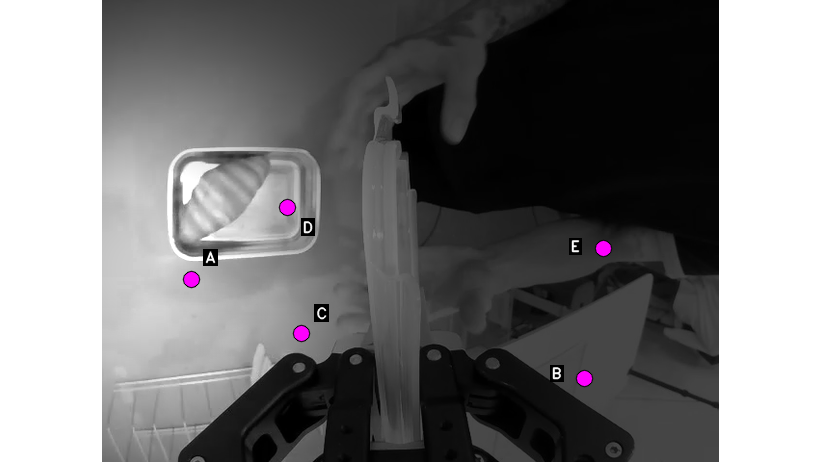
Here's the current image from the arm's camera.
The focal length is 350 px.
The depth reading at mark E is 0.401 m.
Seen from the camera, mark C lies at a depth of 0.477 m.
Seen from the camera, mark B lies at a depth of 1.206 m.
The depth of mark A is 0.384 m.
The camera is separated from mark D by 0.444 m.
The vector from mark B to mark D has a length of 1.289 m.
